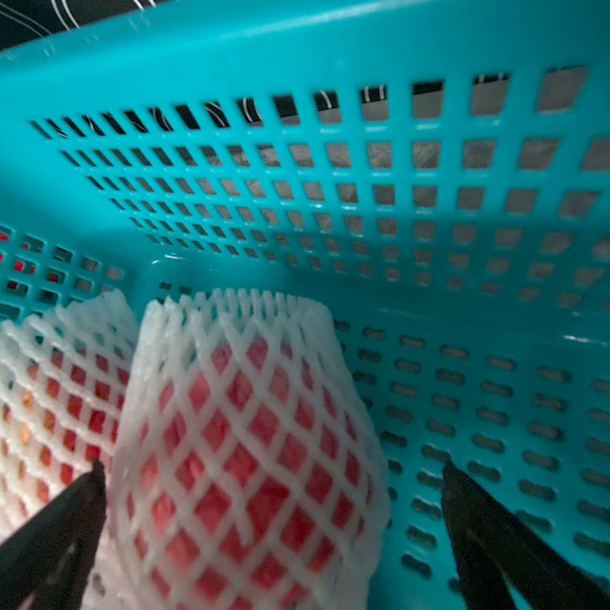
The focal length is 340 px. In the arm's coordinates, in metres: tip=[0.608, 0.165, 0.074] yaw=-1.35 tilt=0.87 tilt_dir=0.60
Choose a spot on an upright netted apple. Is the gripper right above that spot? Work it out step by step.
Upright netted apple: pixel (245, 439)
Where the gripper would land: (278, 493)
Gap right in the picture ≈ 0.000 m
Gap up in the picture ≈ 0.013 m
Picture right, in the arm's axes = (cos(yaw), sin(yaw)) = (cos(-1.35), sin(-1.35)) = (0.219, -0.976)
Picture up, in the arm's axes = (-sin(yaw), cos(yaw)) = (0.976, 0.219)
Move = gap right × picture right + gap up × picture up = 0.000 × (0.219, -0.976) + 0.013 × (0.976, 0.219) = (0.013, 0.003) m
Goal = tip + move = (0.608, 0.165) + (0.013, 0.003) = (0.621, 0.168) m
Distance to move = √(0.013² + 0.003²) = 0.013 m
Lined up (within 0.02 m)? 0.013 < 0.02, so yes
